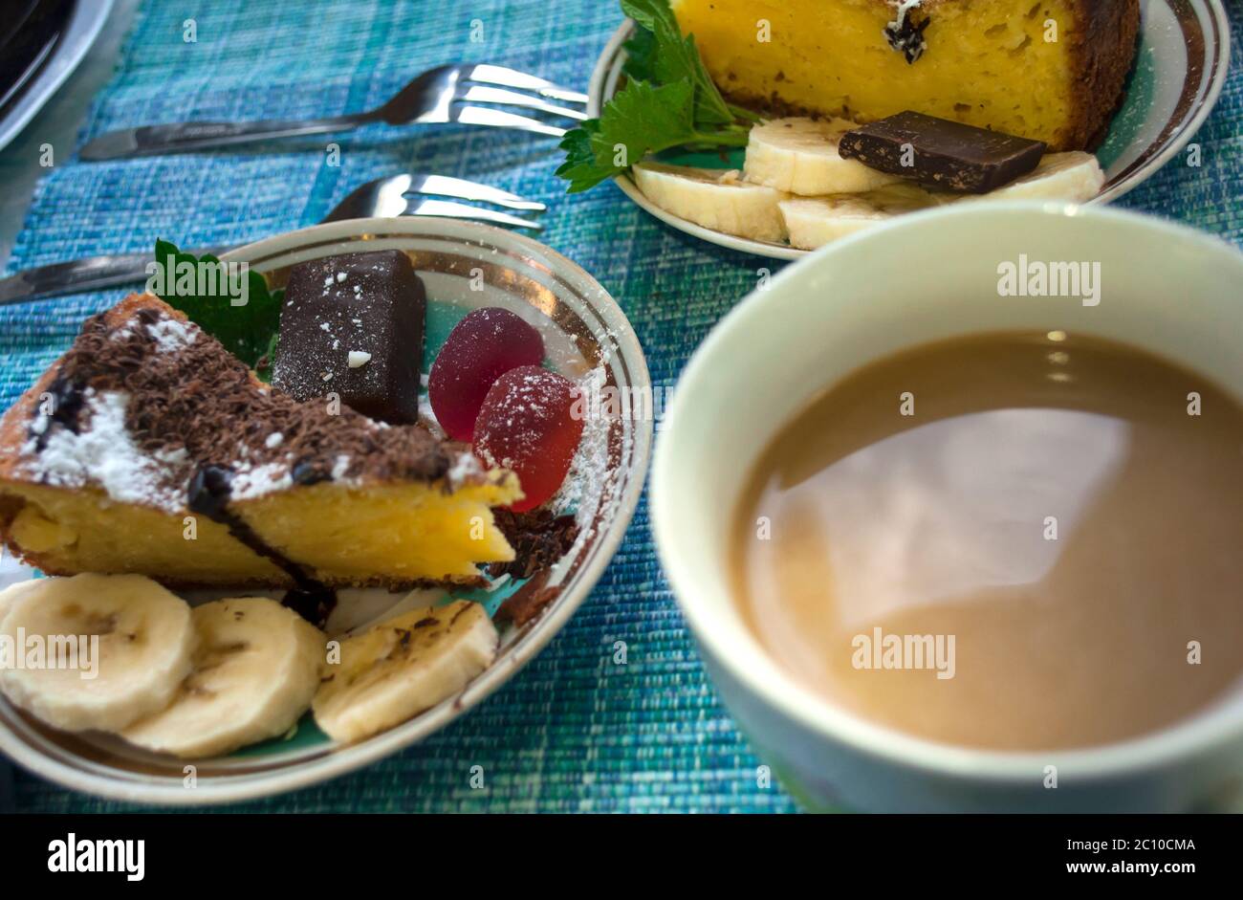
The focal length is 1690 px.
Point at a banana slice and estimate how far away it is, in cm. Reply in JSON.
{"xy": [237, 681], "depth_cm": 34.6}
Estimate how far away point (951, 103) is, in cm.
41.8
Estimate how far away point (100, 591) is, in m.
0.36
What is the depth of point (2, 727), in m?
0.35
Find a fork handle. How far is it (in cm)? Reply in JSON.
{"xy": [210, 135], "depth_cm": 49.5}
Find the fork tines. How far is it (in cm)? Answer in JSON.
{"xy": [434, 187], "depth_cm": 45.6}
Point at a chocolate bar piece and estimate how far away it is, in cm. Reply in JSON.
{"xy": [943, 153], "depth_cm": 38.4}
